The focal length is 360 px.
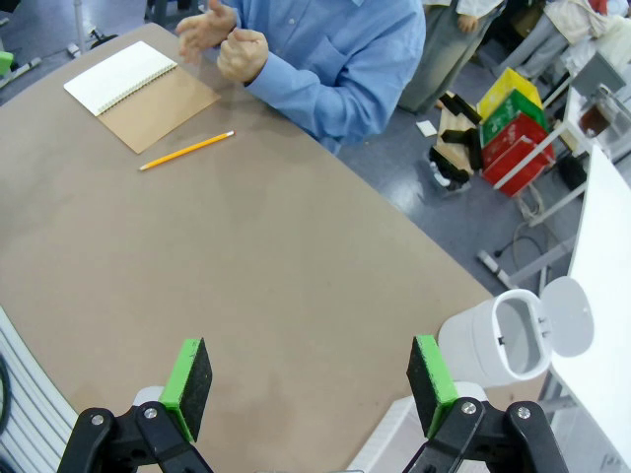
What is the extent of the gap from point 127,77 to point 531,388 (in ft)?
3.299

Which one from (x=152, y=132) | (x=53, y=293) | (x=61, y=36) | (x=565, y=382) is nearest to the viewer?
(x=53, y=293)

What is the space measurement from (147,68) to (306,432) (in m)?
0.725

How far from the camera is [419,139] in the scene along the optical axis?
7.008 feet

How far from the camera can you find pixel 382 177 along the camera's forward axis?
6.231ft

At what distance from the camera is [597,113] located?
54.69 inches

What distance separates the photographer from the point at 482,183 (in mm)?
2152

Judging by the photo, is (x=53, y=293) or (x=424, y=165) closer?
(x=53, y=293)

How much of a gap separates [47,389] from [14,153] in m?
0.421

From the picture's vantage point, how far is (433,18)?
1.569 metres

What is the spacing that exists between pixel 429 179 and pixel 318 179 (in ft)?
5.113

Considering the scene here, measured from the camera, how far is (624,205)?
1069 millimetres

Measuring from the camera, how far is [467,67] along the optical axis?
2.877m

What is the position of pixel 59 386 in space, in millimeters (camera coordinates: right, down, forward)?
(-340, 188, 363)

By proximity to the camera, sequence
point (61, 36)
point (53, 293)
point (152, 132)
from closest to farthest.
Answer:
point (53, 293)
point (152, 132)
point (61, 36)

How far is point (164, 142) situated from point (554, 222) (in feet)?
8.876

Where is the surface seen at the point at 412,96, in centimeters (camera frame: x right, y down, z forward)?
(61.3, -94.0, 207.0)

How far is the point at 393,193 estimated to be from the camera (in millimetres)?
1875

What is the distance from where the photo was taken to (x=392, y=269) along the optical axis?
23.03 inches

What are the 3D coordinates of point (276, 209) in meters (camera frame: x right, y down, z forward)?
(-0.062, -0.057, 0.570)

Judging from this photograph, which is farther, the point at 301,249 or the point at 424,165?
the point at 424,165

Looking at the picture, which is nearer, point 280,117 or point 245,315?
point 245,315

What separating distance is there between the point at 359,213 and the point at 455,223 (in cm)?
150.2
